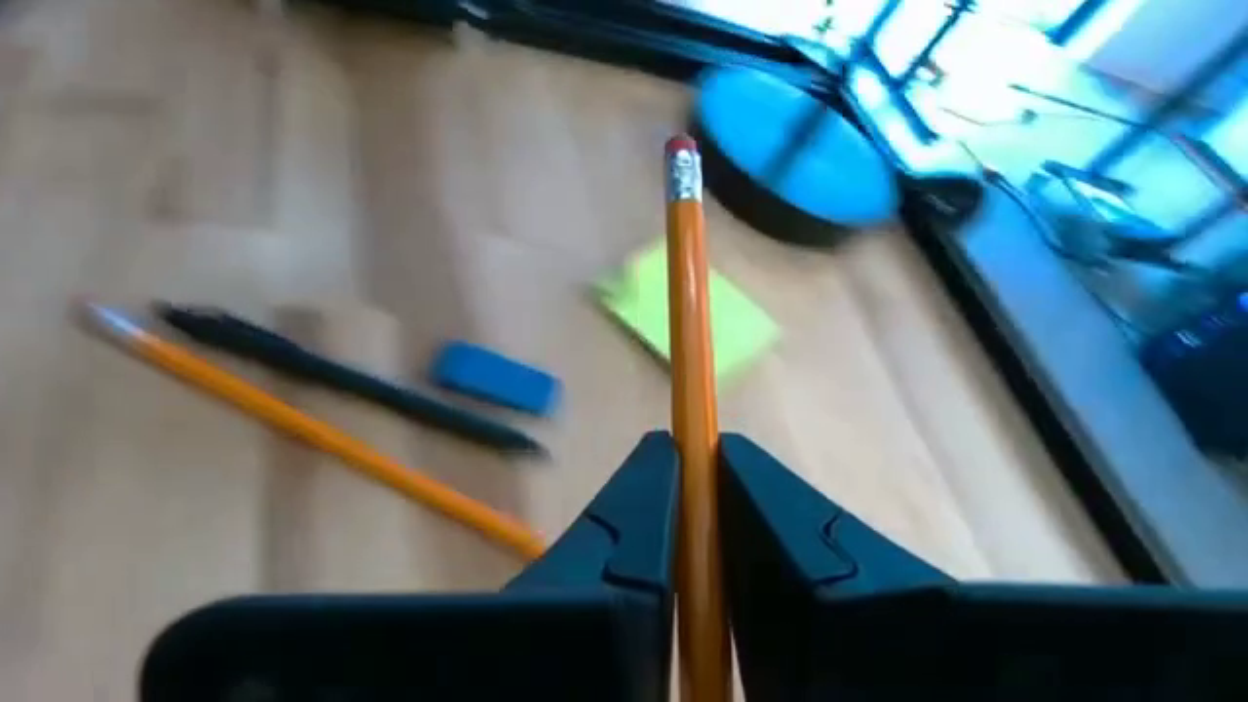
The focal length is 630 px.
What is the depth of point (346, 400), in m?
0.23
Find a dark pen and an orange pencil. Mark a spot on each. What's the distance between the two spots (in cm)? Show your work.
Dark pen: at (209, 324), depth ~ 22.6 cm
Orange pencil: at (166, 353), depth ~ 21.4 cm
Gap in the image plane ~ 1.2 cm
Depth gap = 22.6 - 21.4 = 1.2 cm
Straight-line distance = sqrt(gap in the image plane**2 + depth gap**2) = sqrt(1.2**2 + 1.2**2) = 1.7 cm
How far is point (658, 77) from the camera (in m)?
0.46
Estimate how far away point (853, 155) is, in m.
0.45
